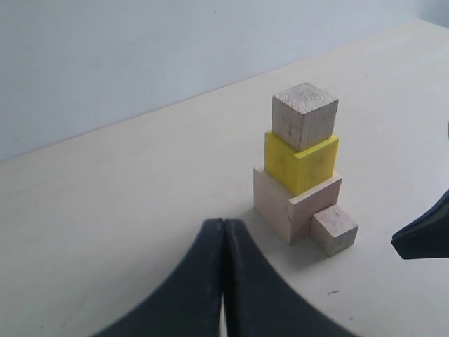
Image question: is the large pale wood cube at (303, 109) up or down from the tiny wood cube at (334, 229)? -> Up
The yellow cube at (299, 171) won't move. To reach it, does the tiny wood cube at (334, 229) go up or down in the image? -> Up
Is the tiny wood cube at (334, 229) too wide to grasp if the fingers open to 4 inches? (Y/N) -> N
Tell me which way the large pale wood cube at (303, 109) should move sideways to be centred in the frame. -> Left
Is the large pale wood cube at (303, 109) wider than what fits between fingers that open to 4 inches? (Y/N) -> N
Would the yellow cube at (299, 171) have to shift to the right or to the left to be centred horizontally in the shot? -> Left
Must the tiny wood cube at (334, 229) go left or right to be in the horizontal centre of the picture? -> Left
